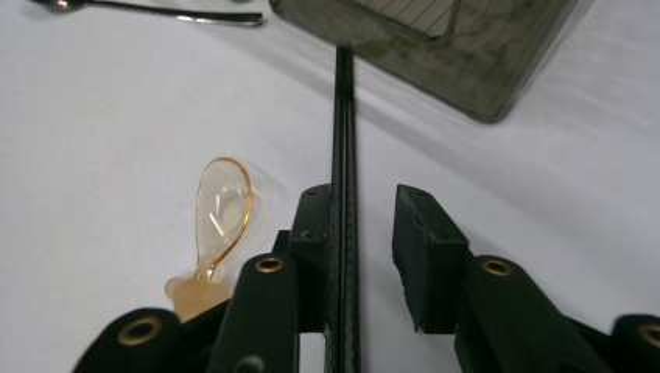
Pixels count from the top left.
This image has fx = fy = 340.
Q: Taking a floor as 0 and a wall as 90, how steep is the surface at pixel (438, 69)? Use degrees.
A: 88
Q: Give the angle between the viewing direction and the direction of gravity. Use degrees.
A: 28
